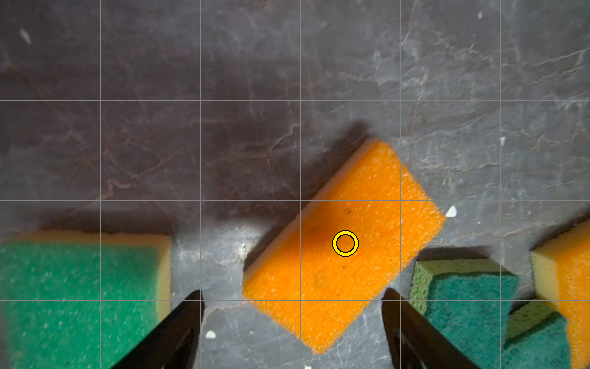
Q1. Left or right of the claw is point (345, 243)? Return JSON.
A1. {"answer": "right"}

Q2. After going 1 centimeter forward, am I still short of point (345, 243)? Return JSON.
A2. {"answer": true}

